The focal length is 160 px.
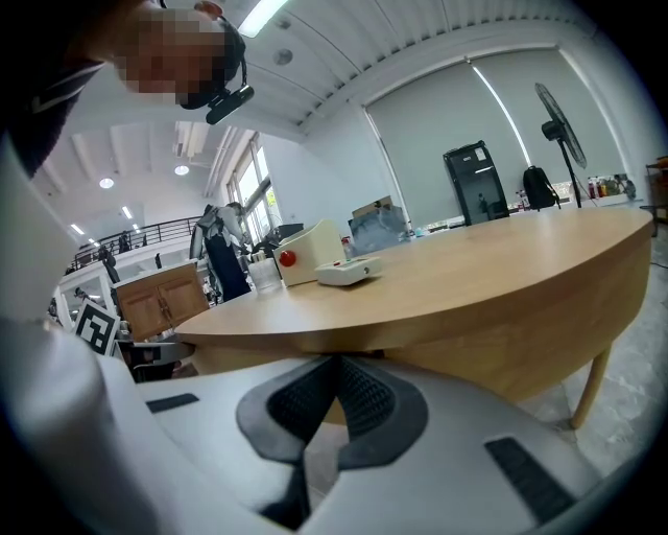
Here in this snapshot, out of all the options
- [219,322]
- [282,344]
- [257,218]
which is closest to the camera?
[282,344]

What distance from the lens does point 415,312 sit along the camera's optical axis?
0.224 feet

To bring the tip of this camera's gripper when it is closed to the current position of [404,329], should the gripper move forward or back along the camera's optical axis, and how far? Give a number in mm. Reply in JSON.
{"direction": "back", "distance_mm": 38}

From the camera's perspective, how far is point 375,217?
1561mm

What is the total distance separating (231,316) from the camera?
0.647 ft

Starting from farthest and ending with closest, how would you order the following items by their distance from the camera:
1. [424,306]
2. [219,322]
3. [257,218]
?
[257,218] > [219,322] > [424,306]

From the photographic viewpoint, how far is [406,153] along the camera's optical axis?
1.722m

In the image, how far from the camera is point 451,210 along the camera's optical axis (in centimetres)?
164.5

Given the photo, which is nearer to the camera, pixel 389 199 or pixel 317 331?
pixel 317 331

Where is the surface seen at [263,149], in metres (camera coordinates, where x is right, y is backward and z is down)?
(-1.804, -3.147, -3.021)

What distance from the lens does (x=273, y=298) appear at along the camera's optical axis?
0.237 m

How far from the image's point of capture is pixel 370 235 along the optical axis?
5.431 feet

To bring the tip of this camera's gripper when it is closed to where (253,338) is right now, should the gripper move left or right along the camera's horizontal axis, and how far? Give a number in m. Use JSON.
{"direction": "left", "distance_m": 0.055}

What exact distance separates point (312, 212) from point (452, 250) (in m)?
2.890

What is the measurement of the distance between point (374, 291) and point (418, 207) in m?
2.214

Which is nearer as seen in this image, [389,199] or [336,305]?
[336,305]

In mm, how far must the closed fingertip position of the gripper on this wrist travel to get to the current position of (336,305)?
30

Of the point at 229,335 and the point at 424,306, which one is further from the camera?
the point at 229,335

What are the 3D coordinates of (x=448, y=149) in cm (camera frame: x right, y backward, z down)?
(138.8, -142.5, -151.1)

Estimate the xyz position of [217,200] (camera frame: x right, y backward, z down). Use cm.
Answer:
(-550.4, -595.7, -332.6)

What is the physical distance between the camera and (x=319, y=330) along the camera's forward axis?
0.084m

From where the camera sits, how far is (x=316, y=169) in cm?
247.0

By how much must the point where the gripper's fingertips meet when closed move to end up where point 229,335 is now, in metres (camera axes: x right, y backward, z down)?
(-0.088, -0.012, 0.004)

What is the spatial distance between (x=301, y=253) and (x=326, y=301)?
155 mm

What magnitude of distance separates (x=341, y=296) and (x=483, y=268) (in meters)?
0.111

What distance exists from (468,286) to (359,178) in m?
2.459

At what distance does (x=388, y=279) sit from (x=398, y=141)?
2524 millimetres
